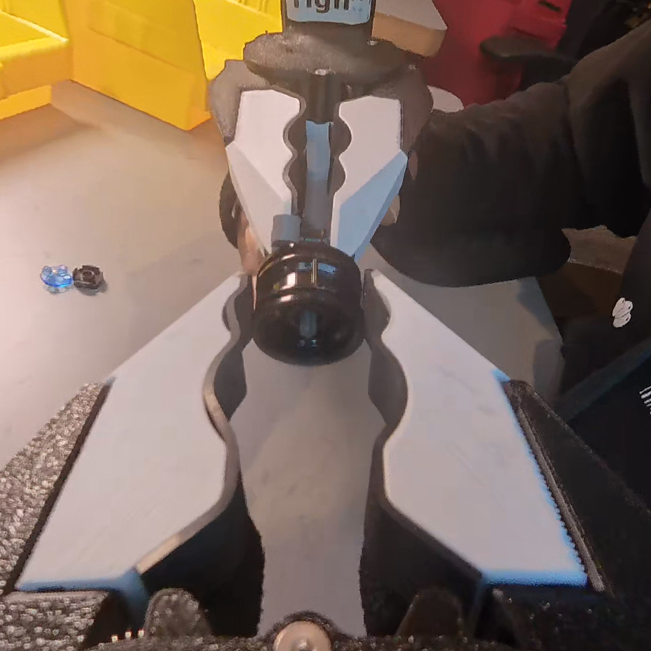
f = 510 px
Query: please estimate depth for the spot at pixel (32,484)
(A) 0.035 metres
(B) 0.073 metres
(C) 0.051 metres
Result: B
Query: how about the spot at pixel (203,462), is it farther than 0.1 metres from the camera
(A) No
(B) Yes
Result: A
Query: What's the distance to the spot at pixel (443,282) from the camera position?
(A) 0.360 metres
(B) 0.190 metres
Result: A
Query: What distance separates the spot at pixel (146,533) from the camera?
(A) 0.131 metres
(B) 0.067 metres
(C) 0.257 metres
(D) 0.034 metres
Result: B
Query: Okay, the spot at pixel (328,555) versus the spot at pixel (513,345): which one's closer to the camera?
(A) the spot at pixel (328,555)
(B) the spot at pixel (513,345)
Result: A
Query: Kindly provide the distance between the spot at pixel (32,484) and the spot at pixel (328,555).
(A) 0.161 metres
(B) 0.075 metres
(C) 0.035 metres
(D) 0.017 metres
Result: A
